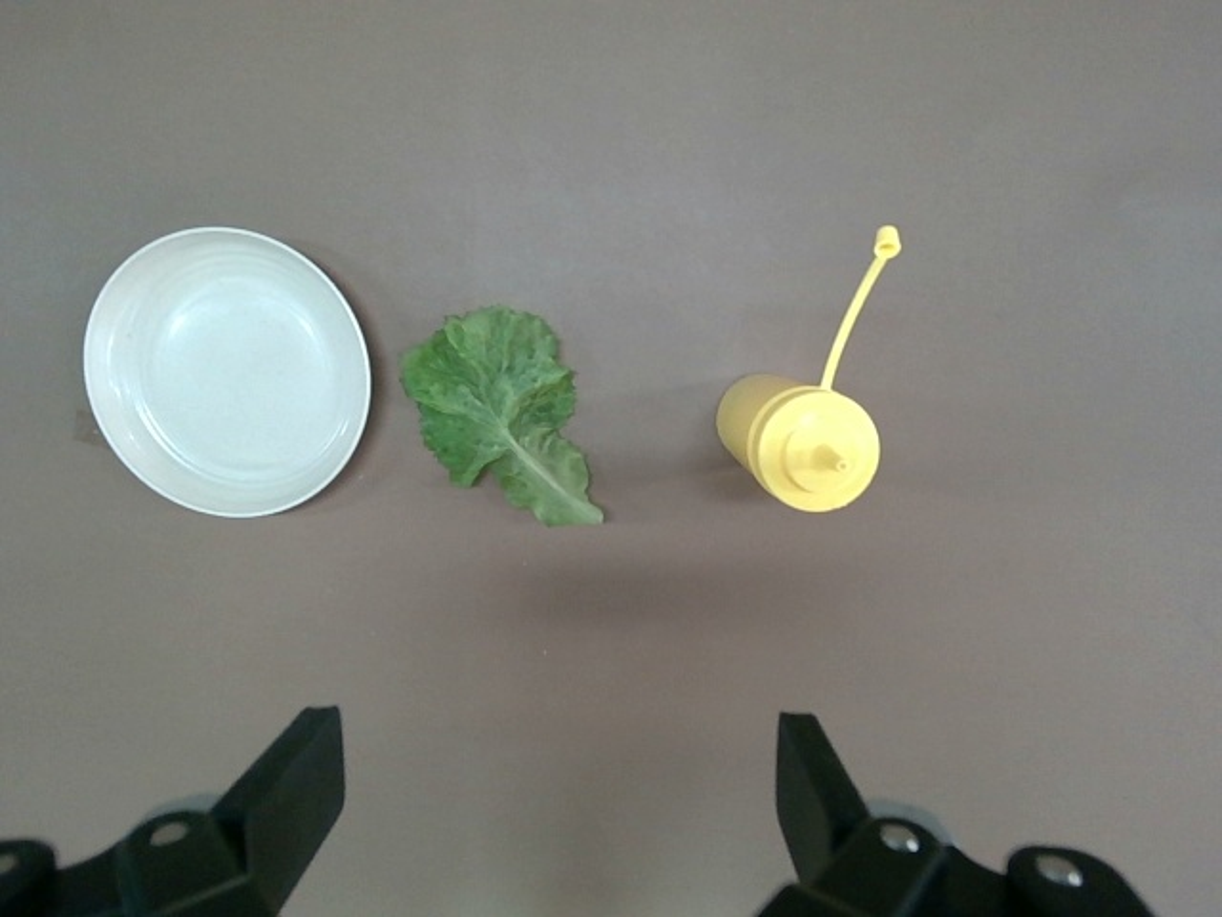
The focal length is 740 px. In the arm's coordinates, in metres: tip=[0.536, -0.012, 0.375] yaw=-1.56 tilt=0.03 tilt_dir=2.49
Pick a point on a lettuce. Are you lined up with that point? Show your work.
Lettuce: pixel (501, 411)
Where the gripper would land: (605, 471)
Gap right in the image ≈ -0.070 m
Gap up in the image ≈ 0.047 m
Image right, in the arm's axes = (cos(yaw), sin(yaw)) = (cos(-1.56), sin(-1.56)) = (0.011, -1.000)
Image up, in the arm's axes = (-sin(yaw), cos(yaw)) = (1.000, 0.011)
Move = gap right × image right + gap up × image up = -0.070 × (0.011, -1.000) + 0.047 × (1.000, 0.011) = (0.046, 0.071) m
Target = tip + move = (0.536, -0.012) + (0.046, 0.071) = (0.582, 0.059) m
Length of the move = √(0.046² + 0.071²) = 0.085 m
Lined up (within 0.02 m)? 0.085 ≥ 0.02, so no
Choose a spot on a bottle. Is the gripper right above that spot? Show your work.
Bottle: pixel (802, 442)
Where the gripper would land: (605, 471)
Gap right in the image ≈ 0.101 m
Gap up in the image ≈ 0.040 m
Image right, in the arm's axes = (cos(yaw), sin(yaw)) = (cos(-1.56), sin(-1.56)) = (0.011, -1.000)
Image up, in the arm's axes = (-sin(yaw), cos(yaw)) = (1.000, 0.011)
Move = gap right × image right + gap up × image up = 0.101 × (0.011, -1.000) + 0.040 × (1.000, 0.011) = (0.041, -0.101) m
Target = tip + move = (0.536, -0.012) + (0.041, -0.101) = (0.577, -0.113) m
Length of the move = √(0.041² + (-0.101)²) = 0.109 m
Lined up (within 0.02 m)? 0.109 ≥ 0.02, so no
